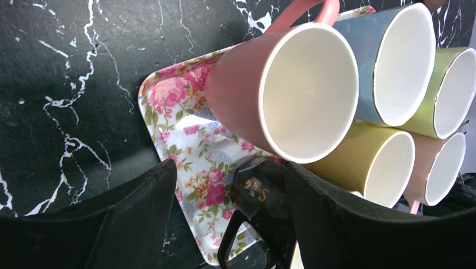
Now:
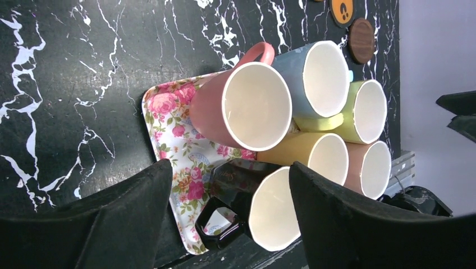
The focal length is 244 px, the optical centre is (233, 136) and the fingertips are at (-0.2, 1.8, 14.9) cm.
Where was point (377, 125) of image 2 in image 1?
[459, 111]
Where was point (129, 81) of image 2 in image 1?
[119, 65]
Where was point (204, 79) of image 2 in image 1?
[224, 54]
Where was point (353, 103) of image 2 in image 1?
[437, 88]
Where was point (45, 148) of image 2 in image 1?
[14, 169]
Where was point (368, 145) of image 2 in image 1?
[443, 140]
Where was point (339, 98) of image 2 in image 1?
[420, 82]
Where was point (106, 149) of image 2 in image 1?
[99, 161]
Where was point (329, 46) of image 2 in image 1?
[420, 11]
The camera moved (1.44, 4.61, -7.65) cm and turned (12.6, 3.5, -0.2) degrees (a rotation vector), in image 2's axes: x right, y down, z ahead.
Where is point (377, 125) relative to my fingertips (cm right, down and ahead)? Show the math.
Match in image 1: (459, 111)
Lens distortion: small
Corrected for the turn = (459, 111) rotated by (-12.6, -3.5, 0.2) degrees = (433, 166)
Shift in x = 433 − 377 = 56 px
Pixels from centre = 433 − 233 = 200 px
Depth = (focal length × move right − pixels from centre × move ahead) / shift = (244 × 1.44 − 200 × (-7.65)) / 56 = (351.36 − (-1530)) / 56 = 1881.36 / 56 = 33.6 cm
Right of the camera ≈ 20.1 cm
Down from the camera ≈ -1.6 cm
Offset = (right, down, depth) − fingertips = (20.1, -1.6, 33.6) − (-0.2, 1.8, 14.9) = (20.3, -3.4, 18.7) cm
Between the fingers? no
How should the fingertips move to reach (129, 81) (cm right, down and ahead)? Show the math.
Match in image 1: (119, 65)
Lens distortion: small
Corrected for the turn = (119, 65) rotated by (-12.6, -3.5, 0.2) degrees = (105, 119)
Shift in y = 119 − 81 = 38 px
Pixels from centre = 119 − 136 = -17 px
Depth = (focal length × move down − pixels from centre × move ahead) / shift = (244 × 4.61 − (-17) × (-7.65)) / 38 = (1124.84 − 130.05) / 38 = 994.79 / 38 = 26.2 cm
Right of the camera = (x − centre x) × depth / focal length = (129 − 233) × 26.2 / 244 = -11.2 cm
Down from the camera = (y − centre y) × depth / focal length = (81 − 136) × 26.2 / 244 = -5.9 cm
Offset = (right, down, depth) − fingertips = (-11.2, -5.9, 26.2) − (-0.2, 1.8, 14.9) = (-11.0, -7.7, 11.3) cm
Between the fingers? no
